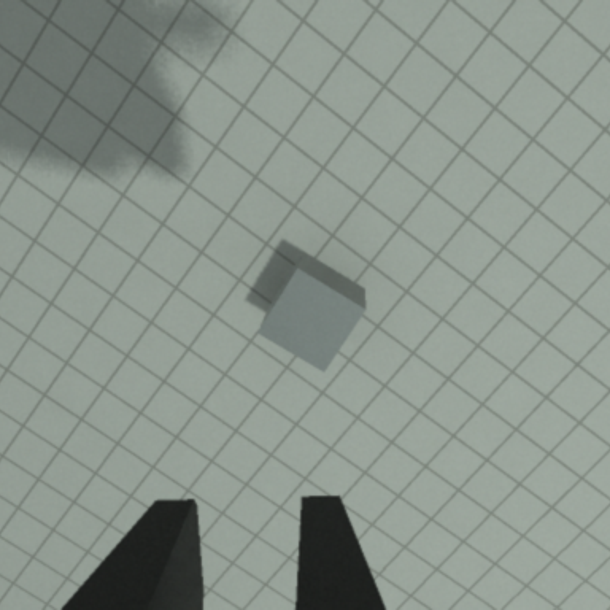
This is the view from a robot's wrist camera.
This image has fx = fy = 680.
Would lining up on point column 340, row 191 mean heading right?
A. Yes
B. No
A.
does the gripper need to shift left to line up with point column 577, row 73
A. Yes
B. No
B.
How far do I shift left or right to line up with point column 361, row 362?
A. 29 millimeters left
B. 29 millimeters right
B.
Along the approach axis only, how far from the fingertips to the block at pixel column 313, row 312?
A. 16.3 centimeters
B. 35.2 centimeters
A.
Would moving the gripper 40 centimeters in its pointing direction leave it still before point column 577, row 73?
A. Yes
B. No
B.
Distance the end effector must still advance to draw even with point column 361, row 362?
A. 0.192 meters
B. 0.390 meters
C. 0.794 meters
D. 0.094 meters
A.
